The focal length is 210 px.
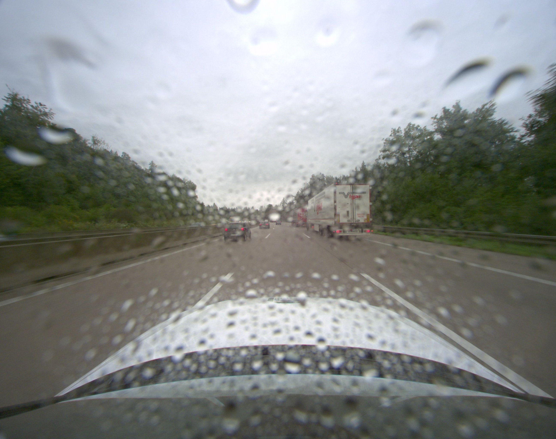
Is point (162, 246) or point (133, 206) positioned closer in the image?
point (162, 246)

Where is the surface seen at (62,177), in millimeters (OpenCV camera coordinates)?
(-56259, -10262, 53463)

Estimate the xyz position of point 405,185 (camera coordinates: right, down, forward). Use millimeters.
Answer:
(16272, -4245, 27421)

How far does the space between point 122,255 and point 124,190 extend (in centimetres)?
6516

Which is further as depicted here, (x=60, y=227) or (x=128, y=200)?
(x=128, y=200)

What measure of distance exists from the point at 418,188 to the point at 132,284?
27403 mm

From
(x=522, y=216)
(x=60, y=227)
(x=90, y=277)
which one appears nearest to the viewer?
(x=90, y=277)

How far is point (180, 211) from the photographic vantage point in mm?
71334

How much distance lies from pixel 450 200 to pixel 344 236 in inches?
867

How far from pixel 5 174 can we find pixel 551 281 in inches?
2230

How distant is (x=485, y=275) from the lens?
5.33m

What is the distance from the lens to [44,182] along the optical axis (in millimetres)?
39781

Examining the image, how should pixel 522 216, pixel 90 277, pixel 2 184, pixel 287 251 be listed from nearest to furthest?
pixel 90 277, pixel 287 251, pixel 522 216, pixel 2 184

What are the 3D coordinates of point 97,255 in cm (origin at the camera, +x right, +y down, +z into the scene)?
(-660, 130, 743)

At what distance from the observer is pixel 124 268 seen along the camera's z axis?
710 cm

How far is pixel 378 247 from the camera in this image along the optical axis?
1107 cm

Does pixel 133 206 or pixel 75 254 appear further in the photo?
pixel 133 206

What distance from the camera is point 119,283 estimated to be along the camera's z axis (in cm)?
525

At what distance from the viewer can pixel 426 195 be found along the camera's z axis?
25.4 m

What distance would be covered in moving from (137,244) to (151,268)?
364 cm

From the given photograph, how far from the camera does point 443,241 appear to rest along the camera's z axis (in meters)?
12.0

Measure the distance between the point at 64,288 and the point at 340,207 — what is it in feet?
41.4

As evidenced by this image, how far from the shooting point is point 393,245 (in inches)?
447
